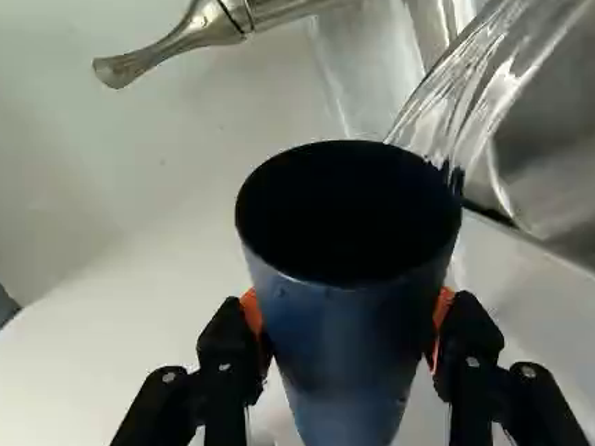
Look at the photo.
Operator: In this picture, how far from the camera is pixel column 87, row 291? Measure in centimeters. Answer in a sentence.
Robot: The range from the camera to pixel column 87, row 291 is 43.6 cm.
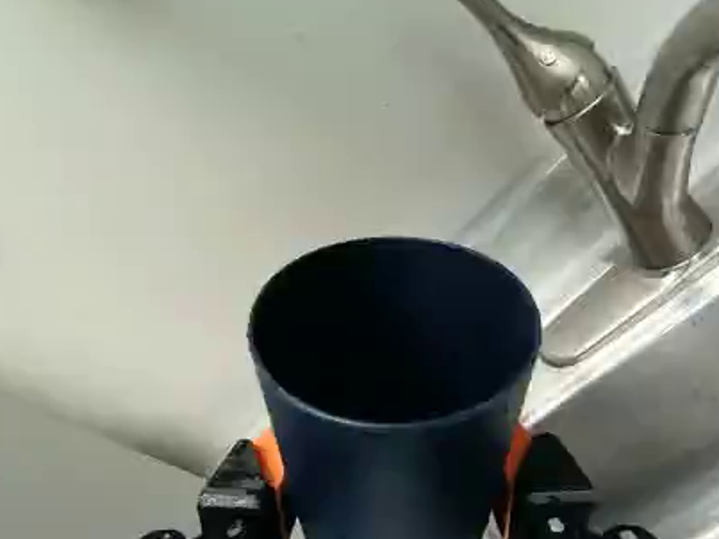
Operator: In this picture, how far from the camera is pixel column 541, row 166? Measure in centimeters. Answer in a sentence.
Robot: The range from the camera to pixel column 541, row 166 is 38.7 cm.
